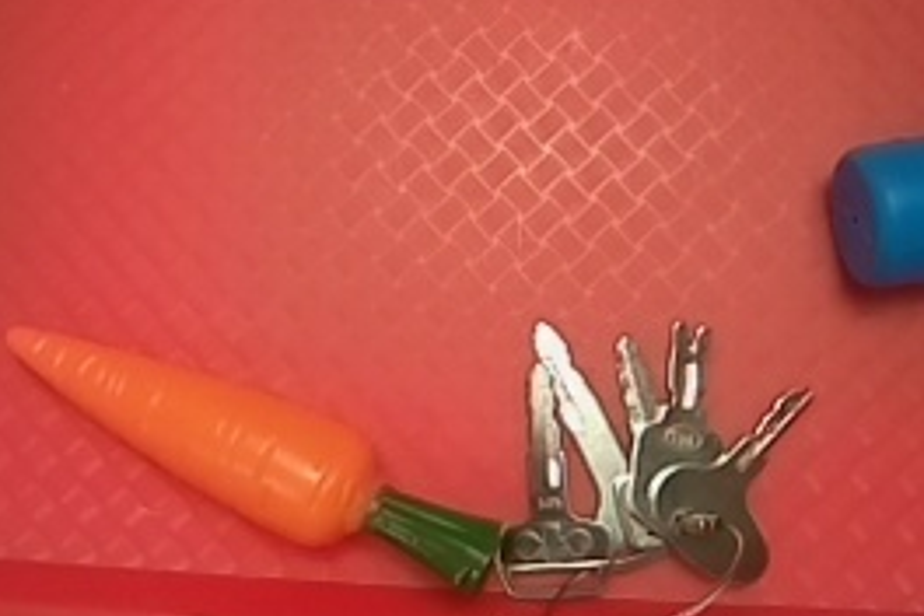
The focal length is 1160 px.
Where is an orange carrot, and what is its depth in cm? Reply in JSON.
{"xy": [285, 467], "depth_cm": 26.4}
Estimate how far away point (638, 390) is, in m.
0.283
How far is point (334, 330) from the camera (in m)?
0.288
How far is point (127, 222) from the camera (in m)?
0.292
